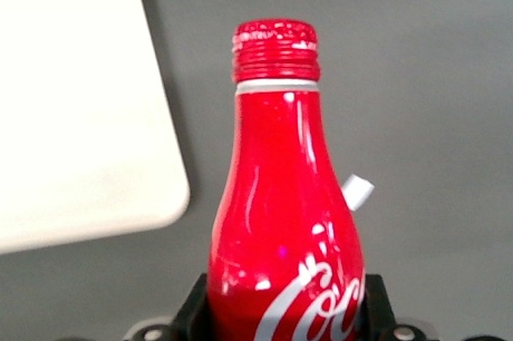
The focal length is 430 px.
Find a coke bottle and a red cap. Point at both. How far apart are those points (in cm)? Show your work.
Coke bottle: at (284, 237), depth ≈ 12.2 cm
Red cap: at (273, 49), depth ≈ 12.8 cm
Offset in the image plane ≈ 5.5 cm
Depth offset = 12.8 - 12.2 = 0.6 cm
Straight-line distance = √(offset in the image plane² + depth offset²) = √(5.5² + 0.6²) = 5.5 cm
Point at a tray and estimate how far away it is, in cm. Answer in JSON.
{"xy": [50, 81], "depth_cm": 32.2}
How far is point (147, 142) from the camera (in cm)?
34.3
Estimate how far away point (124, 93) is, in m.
0.329
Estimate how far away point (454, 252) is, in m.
0.412
